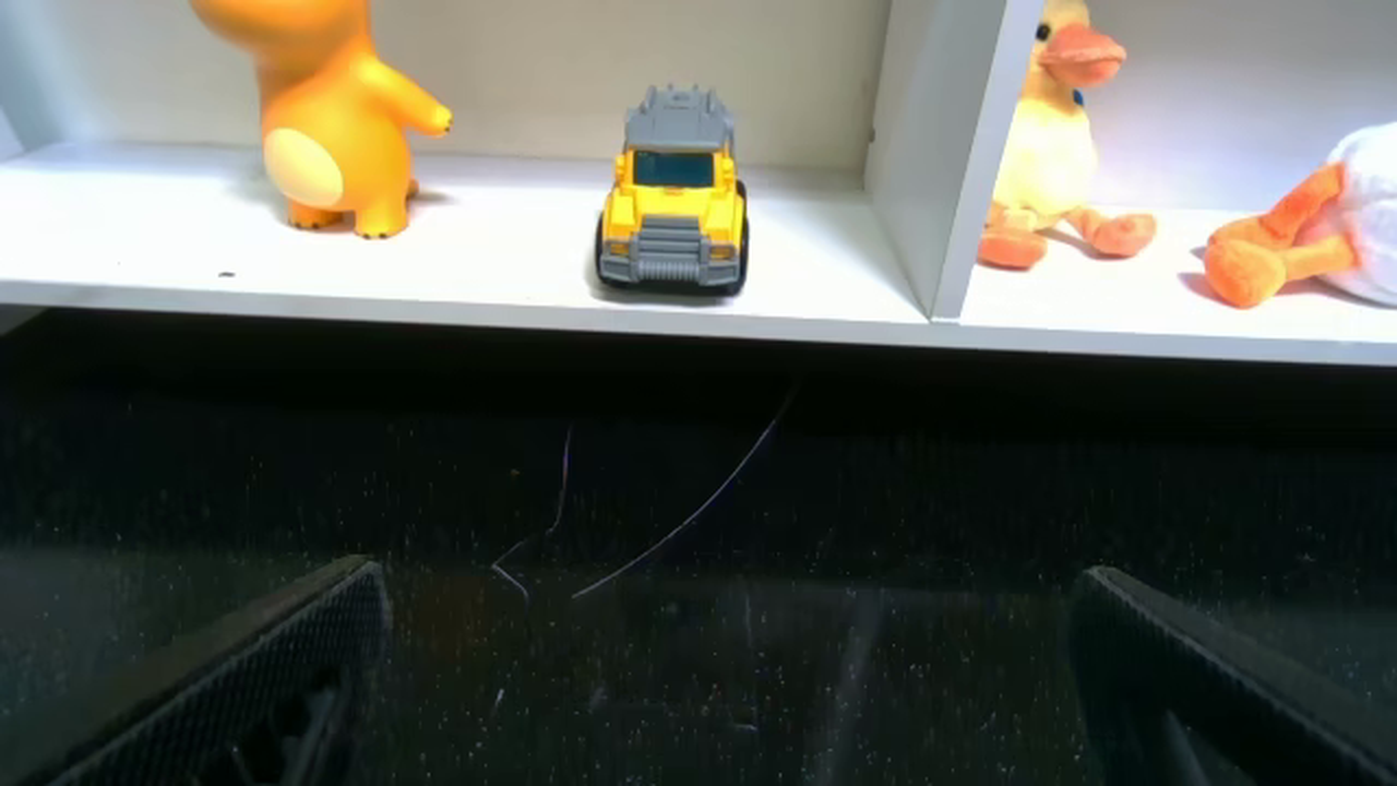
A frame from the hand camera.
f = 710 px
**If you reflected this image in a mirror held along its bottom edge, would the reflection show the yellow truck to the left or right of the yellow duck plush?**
Left

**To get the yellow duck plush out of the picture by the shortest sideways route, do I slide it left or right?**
Right

